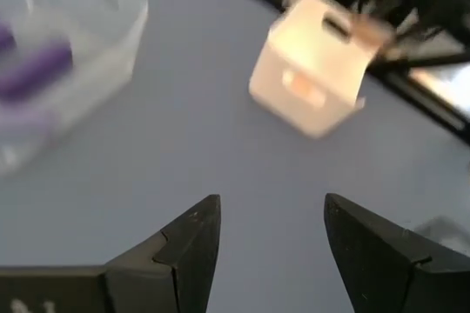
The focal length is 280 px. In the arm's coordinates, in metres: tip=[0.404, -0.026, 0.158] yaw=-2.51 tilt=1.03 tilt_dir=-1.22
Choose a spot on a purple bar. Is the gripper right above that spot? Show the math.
Purple bar: at (30, 76)
Where the gripper would land: (178, 286)
Gap right in the image ≈ -0.159 m
Gap up in the image ≈ 0.151 m
Image right, in the arm's axes = (cos(yaw), sin(yaw)) = (cos(-2.51), sin(-2.51)) = (-0.807, -0.590)
Image up, in the arm's axes = (-sin(yaw), cos(yaw)) = (0.590, -0.807)
Move = gap right × image right + gap up × image up = -0.159 × (-0.807, -0.590) + 0.151 × (0.590, -0.807) = (0.217, -0.028) m
Target = tip + move = (0.404, -0.026) + (0.217, -0.028) = (0.621, -0.054) m
Distance to move = √(0.217² + (-0.028)²) = 0.219 m
Lined up (within 0.02 m)? 0.219 ≥ 0.02, so no
